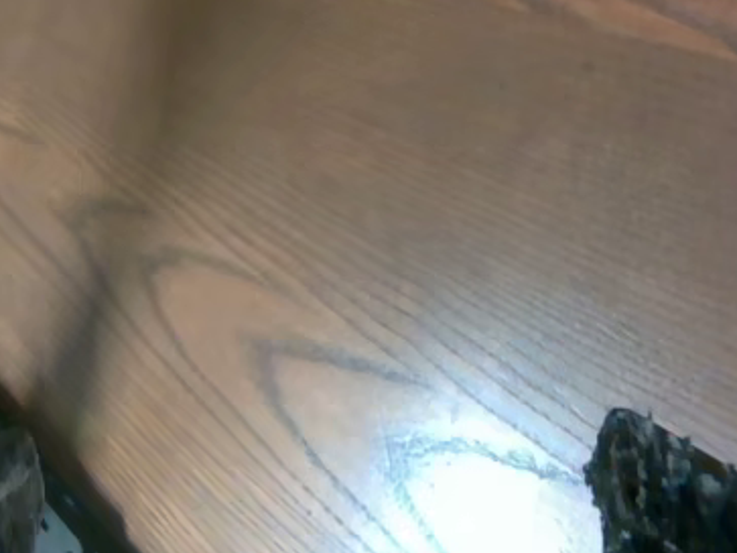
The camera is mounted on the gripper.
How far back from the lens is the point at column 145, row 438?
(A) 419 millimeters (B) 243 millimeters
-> A
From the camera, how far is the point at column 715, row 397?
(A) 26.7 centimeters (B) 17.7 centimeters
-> A
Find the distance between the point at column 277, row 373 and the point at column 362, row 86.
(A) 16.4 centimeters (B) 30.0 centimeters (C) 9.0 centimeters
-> A
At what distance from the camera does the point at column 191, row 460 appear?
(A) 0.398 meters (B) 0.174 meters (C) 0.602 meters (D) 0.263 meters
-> A
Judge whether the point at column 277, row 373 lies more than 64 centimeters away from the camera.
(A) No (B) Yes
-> A
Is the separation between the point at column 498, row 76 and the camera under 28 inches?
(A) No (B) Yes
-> B
